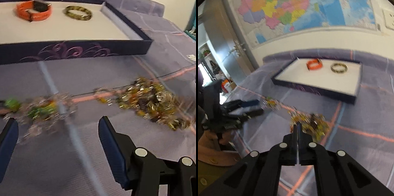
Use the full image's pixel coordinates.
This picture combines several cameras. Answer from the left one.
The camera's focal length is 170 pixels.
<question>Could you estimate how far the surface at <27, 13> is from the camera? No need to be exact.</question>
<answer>24 centimetres</answer>
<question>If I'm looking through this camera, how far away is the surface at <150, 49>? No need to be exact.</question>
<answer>33 centimetres</answer>
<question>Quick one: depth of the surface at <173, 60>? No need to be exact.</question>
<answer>33 centimetres</answer>
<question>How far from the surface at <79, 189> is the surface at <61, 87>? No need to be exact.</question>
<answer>11 centimetres</answer>
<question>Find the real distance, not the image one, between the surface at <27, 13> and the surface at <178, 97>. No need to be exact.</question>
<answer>29 centimetres</answer>
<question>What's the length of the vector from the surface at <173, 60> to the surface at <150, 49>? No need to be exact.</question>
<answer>6 centimetres</answer>
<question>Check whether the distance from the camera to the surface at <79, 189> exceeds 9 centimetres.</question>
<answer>Yes</answer>
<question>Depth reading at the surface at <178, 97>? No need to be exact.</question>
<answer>25 centimetres</answer>
